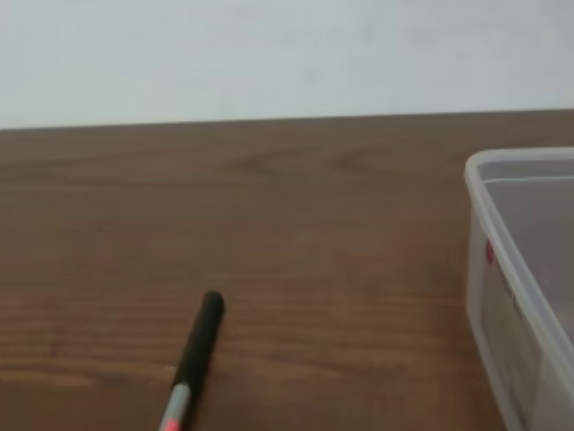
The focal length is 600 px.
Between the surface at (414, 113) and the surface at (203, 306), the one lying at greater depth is the surface at (414, 113).
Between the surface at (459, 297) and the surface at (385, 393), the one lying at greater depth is the surface at (459, 297).
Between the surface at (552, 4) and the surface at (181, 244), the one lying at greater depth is the surface at (552, 4).
